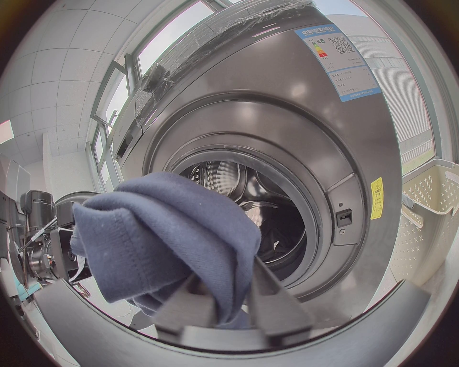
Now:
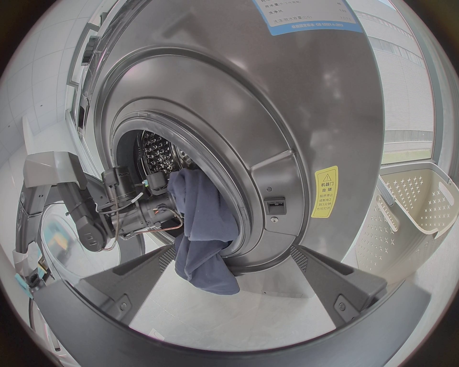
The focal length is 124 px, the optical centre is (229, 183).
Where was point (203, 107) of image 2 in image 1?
[294, 144]
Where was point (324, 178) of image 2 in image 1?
[376, 187]
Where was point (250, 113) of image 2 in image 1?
[330, 149]
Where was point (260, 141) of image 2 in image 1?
[335, 168]
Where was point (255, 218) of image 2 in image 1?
[327, 234]
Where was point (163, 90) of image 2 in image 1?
[256, 128]
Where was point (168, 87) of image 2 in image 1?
[262, 126]
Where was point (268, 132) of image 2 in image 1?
[341, 161]
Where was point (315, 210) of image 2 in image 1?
[373, 212]
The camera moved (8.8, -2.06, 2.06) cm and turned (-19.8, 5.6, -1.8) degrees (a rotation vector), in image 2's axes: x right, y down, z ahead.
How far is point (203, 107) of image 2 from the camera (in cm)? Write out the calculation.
Same point in image 1: (294, 144)
Lens distortion: too large to triangulate
Depth ~ 9.5 cm
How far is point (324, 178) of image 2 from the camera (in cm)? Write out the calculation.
Same point in image 1: (376, 187)
Lens distortion: too large to triangulate
Depth ~ 8.4 cm
